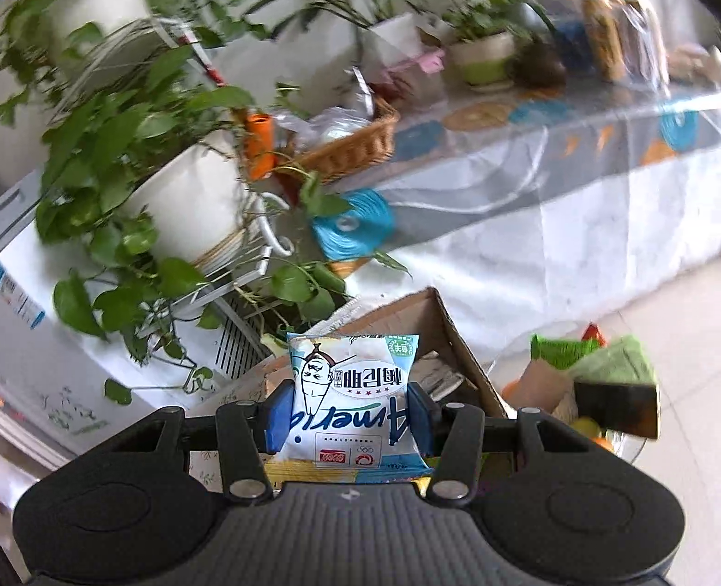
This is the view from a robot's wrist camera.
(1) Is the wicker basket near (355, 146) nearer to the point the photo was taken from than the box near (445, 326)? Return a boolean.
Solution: False
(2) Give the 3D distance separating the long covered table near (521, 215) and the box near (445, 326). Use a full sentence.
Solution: Going straight from the long covered table near (521, 215) to the box near (445, 326) covers 225 mm.
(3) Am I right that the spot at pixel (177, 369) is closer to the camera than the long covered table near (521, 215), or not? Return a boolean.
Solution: False
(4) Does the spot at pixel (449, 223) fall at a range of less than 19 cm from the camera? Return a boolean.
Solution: False
